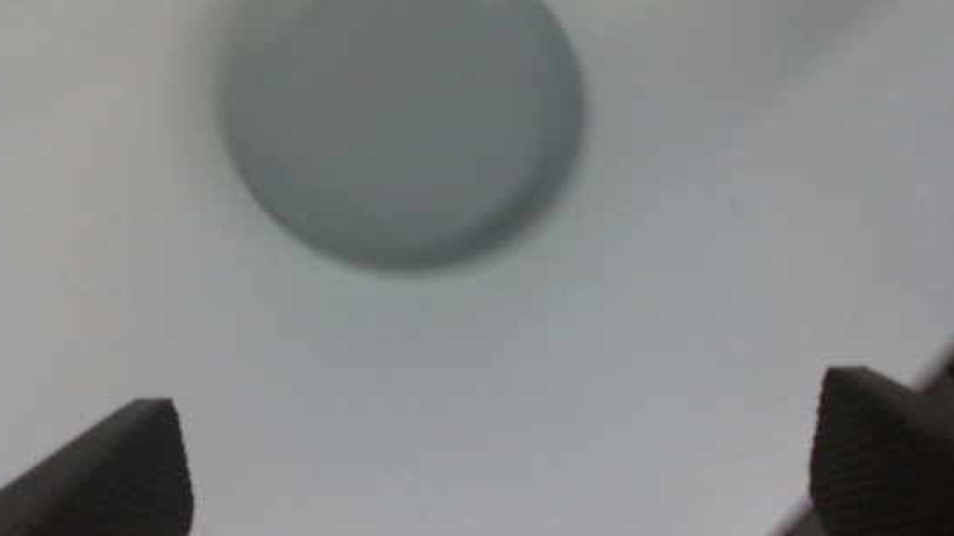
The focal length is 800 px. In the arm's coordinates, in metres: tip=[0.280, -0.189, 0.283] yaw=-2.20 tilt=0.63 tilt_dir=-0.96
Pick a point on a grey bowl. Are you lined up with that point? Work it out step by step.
Grey bowl: at (400, 98)
Going straight down, the gripper lands at: (350, 431)
Offset right in the picture ≈ 0.027 m
Offset up in the picture ≈ 0.167 m
Picture right, in the arm's axes = (cos(yaw), sin(yaw)) = (cos(-2.20), sin(-2.20)) = (-0.589, -0.808)
Picture up, in the arm's axes = (-sin(yaw), cos(yaw)) = (0.808, -0.589)
Move = offset right × picture right + offset up × picture up = 0.027 × (-0.589, -0.808) + 0.167 × (0.808, -0.589) = (0.119, -0.120) m
Goal = tip + move = (0.280, -0.189) + (0.119, -0.120) = (0.399, -0.309) m
Length of the move = √(0.119² + (-0.120)²) = 0.169 m
Lined up (within 0.02 m)? 0.169 ≥ 0.02, so no
